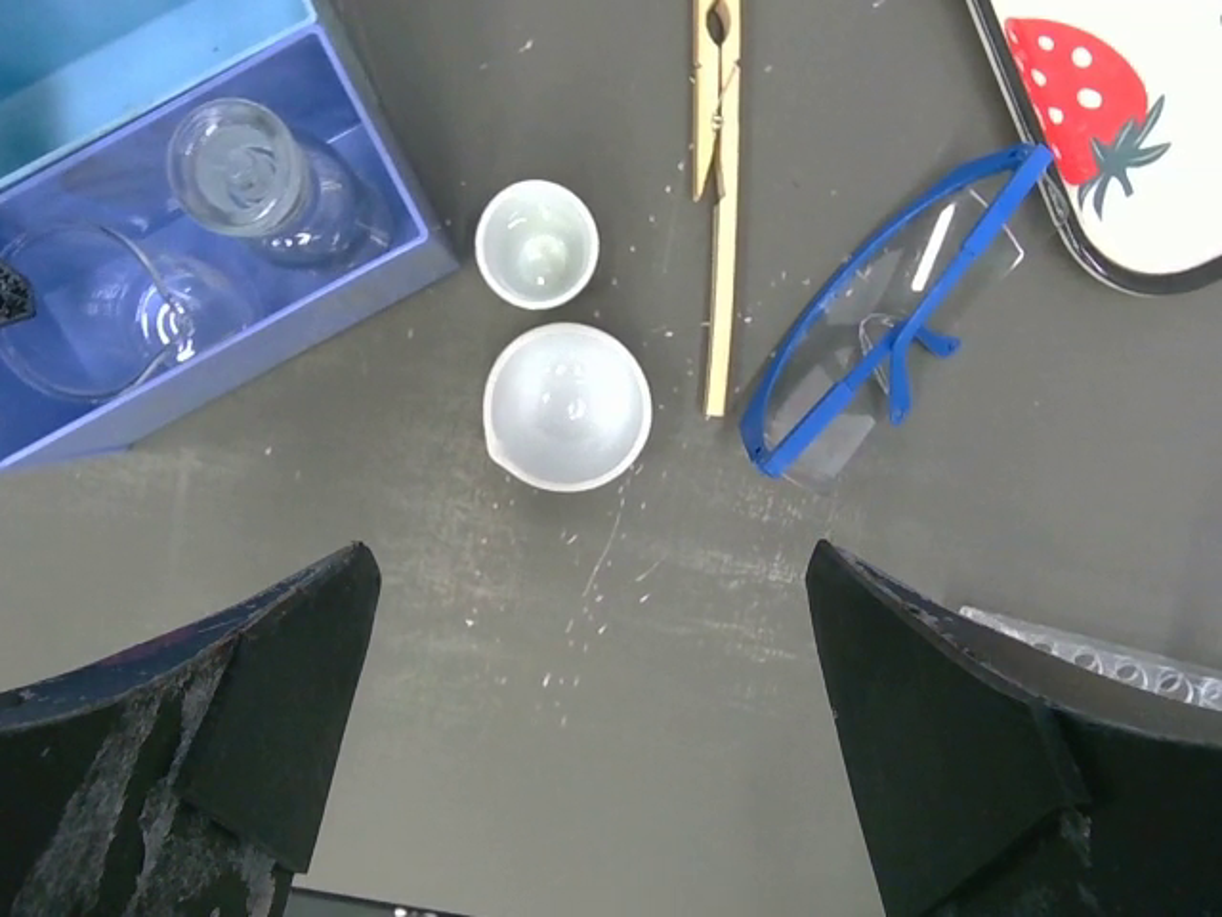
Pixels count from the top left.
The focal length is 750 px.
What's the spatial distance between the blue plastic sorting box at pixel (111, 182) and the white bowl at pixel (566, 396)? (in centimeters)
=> ~17 cm
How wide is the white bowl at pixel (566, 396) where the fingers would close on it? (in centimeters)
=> ~7 cm
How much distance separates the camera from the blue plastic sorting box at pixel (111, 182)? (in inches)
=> ~10 in
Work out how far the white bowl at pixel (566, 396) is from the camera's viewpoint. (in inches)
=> ~12 in
